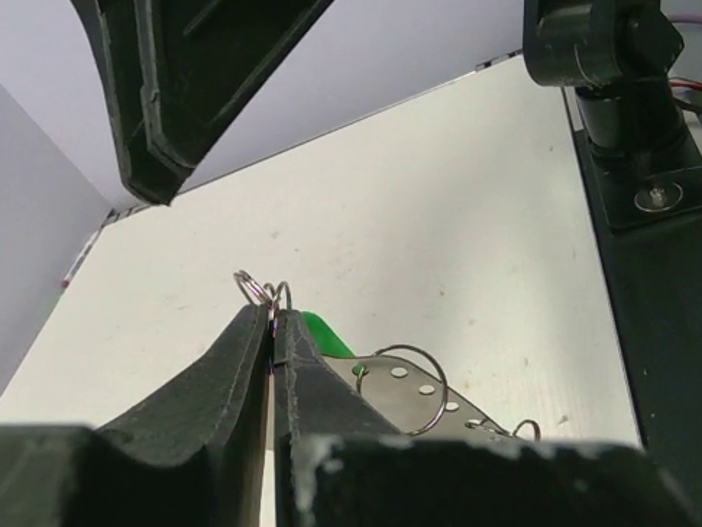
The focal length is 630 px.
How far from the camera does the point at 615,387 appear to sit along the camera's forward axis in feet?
1.25

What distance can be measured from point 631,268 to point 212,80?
1.158 ft

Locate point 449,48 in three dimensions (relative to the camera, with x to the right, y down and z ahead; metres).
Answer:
(0.121, -0.269, 0.790)

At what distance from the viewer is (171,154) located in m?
0.16

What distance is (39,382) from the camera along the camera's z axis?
0.72 meters

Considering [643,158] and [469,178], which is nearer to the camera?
[643,158]

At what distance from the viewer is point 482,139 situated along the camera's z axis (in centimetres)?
63.4

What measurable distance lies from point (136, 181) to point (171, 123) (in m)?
0.02

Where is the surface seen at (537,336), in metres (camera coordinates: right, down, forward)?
(0.124, 0.049, 0.434)

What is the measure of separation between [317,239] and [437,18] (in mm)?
328

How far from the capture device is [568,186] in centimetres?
52.5

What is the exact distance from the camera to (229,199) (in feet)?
2.70

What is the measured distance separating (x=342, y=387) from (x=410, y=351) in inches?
15.29

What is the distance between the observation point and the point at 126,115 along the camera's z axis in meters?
0.17

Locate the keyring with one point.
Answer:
[406,393]

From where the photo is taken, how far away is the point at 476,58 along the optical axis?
79.4cm

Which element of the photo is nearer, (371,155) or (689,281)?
(689,281)

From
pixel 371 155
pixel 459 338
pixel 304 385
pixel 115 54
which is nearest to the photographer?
pixel 304 385
